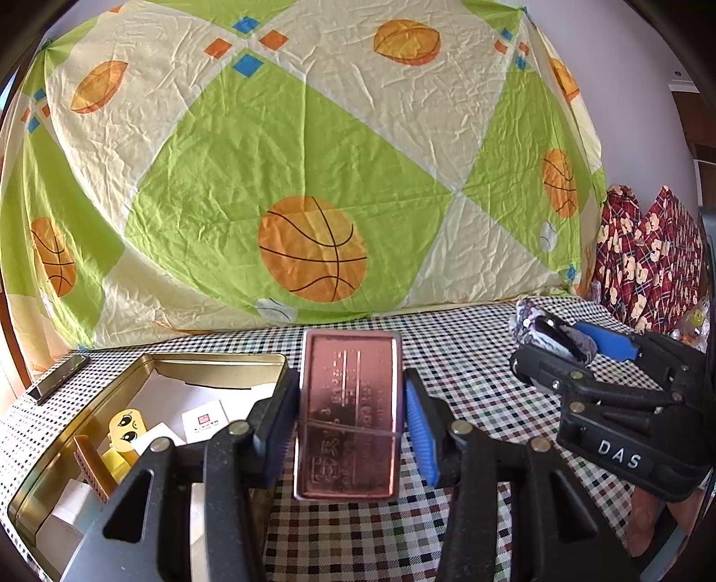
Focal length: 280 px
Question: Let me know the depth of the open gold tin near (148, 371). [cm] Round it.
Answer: About 26 centimetres.

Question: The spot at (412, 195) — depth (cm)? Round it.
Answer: It's about 39 centimetres away.

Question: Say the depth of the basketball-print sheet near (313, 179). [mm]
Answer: Approximately 350 millimetres.

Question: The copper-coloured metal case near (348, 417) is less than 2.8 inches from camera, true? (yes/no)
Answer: No.

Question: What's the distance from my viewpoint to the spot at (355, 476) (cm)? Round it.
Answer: Somewhere near 9 centimetres.

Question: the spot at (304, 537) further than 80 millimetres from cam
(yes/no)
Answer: Yes.

